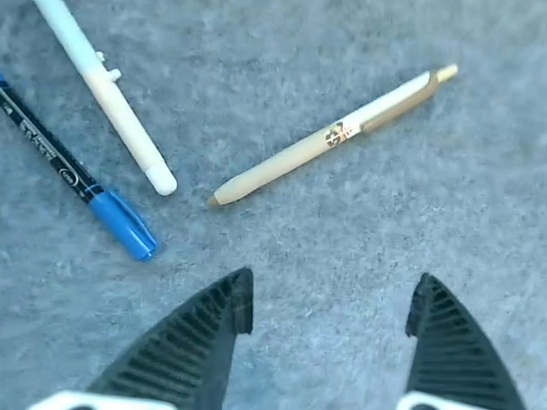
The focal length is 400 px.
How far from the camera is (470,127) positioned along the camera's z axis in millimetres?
213

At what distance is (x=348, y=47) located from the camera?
0.21 meters

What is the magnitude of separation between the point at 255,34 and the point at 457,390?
0.615 ft

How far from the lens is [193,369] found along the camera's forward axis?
90 mm

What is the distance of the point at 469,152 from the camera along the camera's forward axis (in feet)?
0.70

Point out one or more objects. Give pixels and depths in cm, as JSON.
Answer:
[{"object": "tan pen", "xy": [336, 135], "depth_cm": 20.6}]

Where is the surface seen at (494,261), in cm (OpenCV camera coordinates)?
(11.8, 3.0, 21.6)

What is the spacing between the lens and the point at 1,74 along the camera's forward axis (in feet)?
0.70

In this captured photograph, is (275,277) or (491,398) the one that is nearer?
(491,398)

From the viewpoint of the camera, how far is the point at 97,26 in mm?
210

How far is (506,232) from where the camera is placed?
0.704 ft

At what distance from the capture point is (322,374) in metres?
0.22

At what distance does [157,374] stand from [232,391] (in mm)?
150

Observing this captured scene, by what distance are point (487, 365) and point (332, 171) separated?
0.14 metres

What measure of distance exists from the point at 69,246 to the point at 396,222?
0.571 ft

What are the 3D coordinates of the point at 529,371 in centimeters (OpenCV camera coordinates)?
(13.9, 9.1, 21.8)
